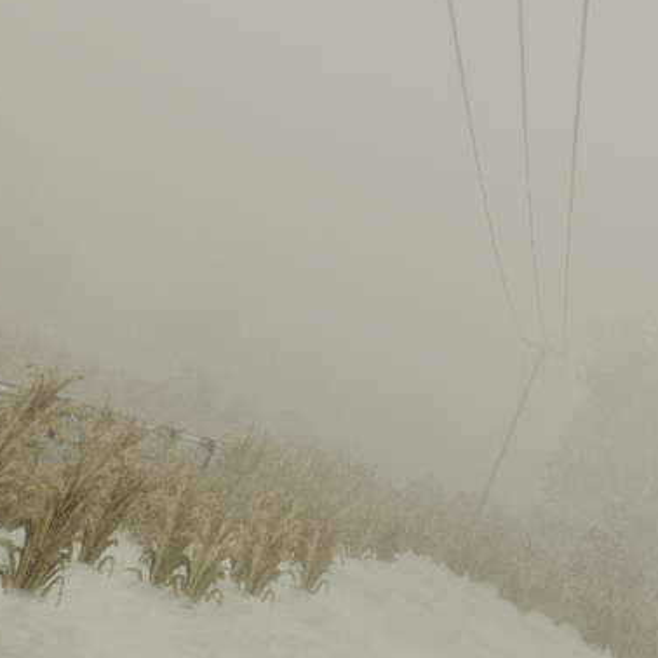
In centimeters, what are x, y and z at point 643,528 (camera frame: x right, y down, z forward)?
(1618, 994, 2913)

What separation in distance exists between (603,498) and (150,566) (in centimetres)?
3268

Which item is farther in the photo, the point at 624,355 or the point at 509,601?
the point at 624,355

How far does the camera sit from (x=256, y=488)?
15388 mm

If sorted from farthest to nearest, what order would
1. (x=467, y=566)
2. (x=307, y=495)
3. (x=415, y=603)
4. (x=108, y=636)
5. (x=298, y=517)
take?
(x=467, y=566) > (x=415, y=603) > (x=307, y=495) > (x=298, y=517) > (x=108, y=636)

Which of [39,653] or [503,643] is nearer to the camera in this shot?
[39,653]

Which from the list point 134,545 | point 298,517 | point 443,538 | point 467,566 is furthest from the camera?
point 443,538

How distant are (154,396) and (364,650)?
2224 centimetres

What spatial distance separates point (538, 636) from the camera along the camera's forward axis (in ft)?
54.2

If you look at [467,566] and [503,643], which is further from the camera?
[467,566]

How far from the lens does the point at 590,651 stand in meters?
16.6

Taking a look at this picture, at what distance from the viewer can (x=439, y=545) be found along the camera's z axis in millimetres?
20323

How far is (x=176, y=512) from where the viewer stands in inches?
349

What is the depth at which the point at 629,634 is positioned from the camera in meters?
15.6

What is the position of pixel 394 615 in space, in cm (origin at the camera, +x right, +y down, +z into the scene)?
(157, 639, 1368)

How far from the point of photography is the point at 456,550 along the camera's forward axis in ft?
63.7

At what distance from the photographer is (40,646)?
21.3ft
